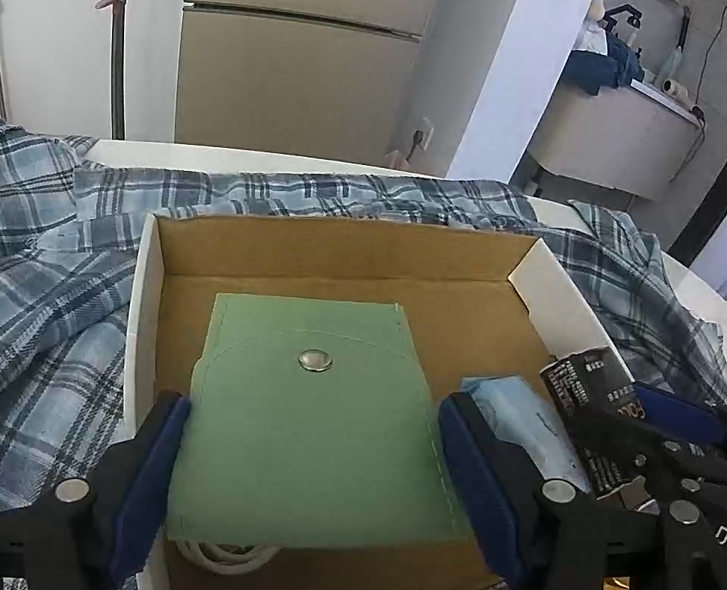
* **nearer of the surface at 130,39 and the surface at 259,305:** The surface at 259,305.
* **distance from camera to the surface at 281,18:** 81.2 cm.
* **the surface at 128,45 or the surface at 109,178 farther away:** The surface at 128,45.
* **farthest of the surface at 444,84 and the surface at 344,279:** The surface at 444,84.
* **range the surface at 130,39 to the surface at 128,45:** 2.4 cm.
* **estimated 3D distance, the surface at 259,305 to the surface at 444,84:** 136.4 cm.
